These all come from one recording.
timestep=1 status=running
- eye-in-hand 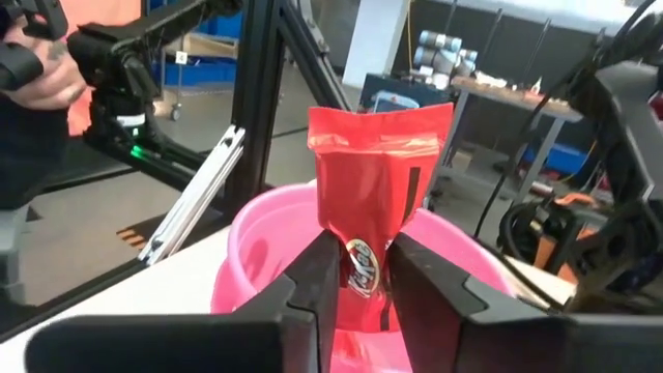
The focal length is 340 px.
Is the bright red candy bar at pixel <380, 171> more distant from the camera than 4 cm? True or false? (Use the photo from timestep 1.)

True

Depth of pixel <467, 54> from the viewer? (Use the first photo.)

About 221 cm.

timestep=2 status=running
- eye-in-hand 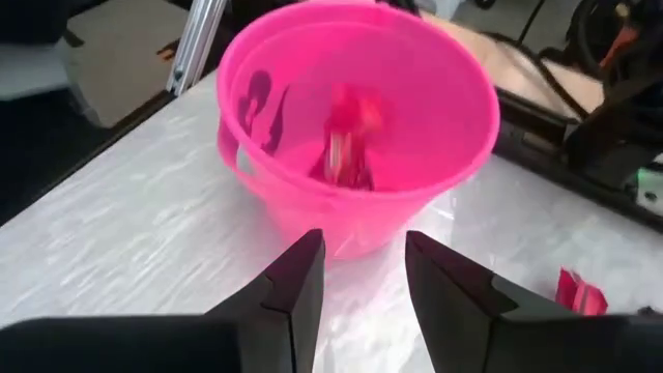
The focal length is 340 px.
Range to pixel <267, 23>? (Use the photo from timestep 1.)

It's roughly 29 cm from the lens.

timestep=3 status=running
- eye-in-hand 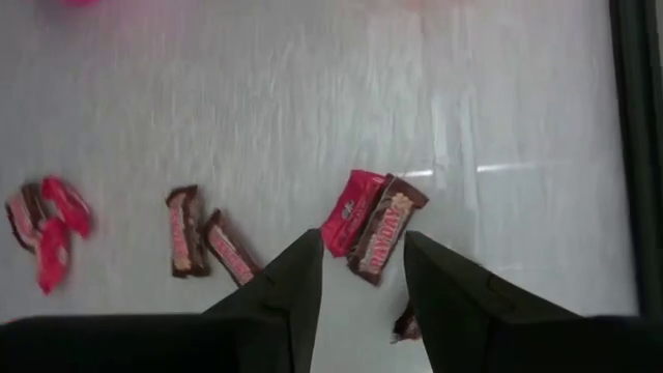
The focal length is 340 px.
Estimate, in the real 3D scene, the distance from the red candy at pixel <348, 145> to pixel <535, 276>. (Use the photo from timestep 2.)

About 18 cm.

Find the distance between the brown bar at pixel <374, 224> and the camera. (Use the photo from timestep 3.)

Somewhere near 29 cm.

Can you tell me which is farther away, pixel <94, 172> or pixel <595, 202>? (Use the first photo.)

Probably pixel <94, 172>.

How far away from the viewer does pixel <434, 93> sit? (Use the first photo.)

It's roughly 210 cm from the lens.

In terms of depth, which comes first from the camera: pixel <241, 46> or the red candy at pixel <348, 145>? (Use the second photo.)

The closer one is pixel <241, 46>.

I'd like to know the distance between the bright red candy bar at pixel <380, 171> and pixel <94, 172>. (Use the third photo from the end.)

That's roughly 242 cm.

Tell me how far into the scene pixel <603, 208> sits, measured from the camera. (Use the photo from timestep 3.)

Pixel <603, 208> sits about 27 cm away.

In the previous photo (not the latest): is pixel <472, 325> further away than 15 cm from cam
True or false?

False

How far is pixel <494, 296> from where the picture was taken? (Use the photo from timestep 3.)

Roughly 7 cm from the viewpoint.

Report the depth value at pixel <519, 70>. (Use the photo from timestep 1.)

Approximately 324 cm.

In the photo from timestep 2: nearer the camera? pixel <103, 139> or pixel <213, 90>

It looks like pixel <103, 139> is nearer.

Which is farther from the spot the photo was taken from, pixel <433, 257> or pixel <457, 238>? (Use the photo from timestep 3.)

Looks like pixel <457, 238>.

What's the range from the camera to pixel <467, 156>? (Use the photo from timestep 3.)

About 30 cm from the camera.

